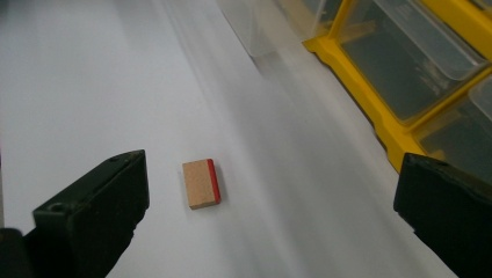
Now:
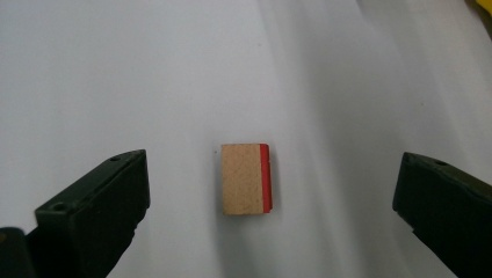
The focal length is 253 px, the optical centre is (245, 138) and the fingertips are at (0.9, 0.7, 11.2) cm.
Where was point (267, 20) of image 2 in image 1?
[203, 86]
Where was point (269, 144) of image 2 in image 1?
[213, 159]
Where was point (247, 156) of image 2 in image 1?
[199, 167]
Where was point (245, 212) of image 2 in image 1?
[203, 202]
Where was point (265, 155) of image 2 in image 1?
[211, 165]
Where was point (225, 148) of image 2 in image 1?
[185, 165]
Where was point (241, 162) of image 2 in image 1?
[197, 172]
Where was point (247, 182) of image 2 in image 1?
[202, 183]
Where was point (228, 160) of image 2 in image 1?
[188, 172]
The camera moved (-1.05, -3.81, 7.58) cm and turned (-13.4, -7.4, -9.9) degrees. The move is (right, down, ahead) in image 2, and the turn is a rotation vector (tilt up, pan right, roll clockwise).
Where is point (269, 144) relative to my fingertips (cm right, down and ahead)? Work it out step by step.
Same point in image 1: (213, 159)
Lens distortion: small
Corrected for the turn = (213, 159) rotated by (13.4, 7.4, 9.9) degrees = (248, 97)
Disparity in y = 97 − 144 = -47 px
Pixels from centre = 97 − 138 = -41 px
Depth = (focal length × move down − pixels from centre × move ahead) ÷ disparity = (253 × (-3.81) − (-41) × 7.58) ÷ (-47) = (-963.93 − (-310.78)) ÷ (-47) = -653.15 ÷ (-47) = 13.9 cm
Right of the camera = (x − centre x) × depth ÷ focal length = (269 − 245) × 13.9 ÷ 253 = 1.3 cm
Down from the camera = (y − centre y) × depth ÷ focal length = (144 − 138) × 13.9 ÷ 253 = 0.3 cm
From the fingertips = (right, down, depth) − fingertips = (1.3, 0.3, 13.9) − (0.9, 0.7, 11.2) = (0.4, -0.4, 2.7) cm
Between the fingers? no
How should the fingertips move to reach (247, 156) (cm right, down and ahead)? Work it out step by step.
Same point in image 1: (199, 167)
Lens distortion: small
Corrected for the turn = (199, 167) rotated by (13.4, 7.4, 9.9) degrees = (233, 102)
Disparity in y = 102 − 156 = -54 px
Pixels from centre = 102 − 138 = -36 px
Depth = (focal length × move down − pixels from centre × move ahead) ÷ disparity = (253 × (-3.81) − (-36) × 7.58) ÷ (-54) = (-963.93 − (-272.88)) ÷ (-54) = -691.05 ÷ (-54) = 12.8 cm
Right of the camera = (x − centre x) × depth ÷ focal length = (247 − 245) × 12.8 ÷ 253 = 0.1 cm
Down from the camera = (y − centre y) × depth ÷ focal length = (156 − 138) × 12.8 ÷ 253 = 0.9 cm
From the fingertips = (right, down, depth) − fingertips = (0.1, 0.9, 12.8) − (0.9, 0.7, 11.2) = (-0.8, 0.2, 1.6) cm
Between the fingers? maybe
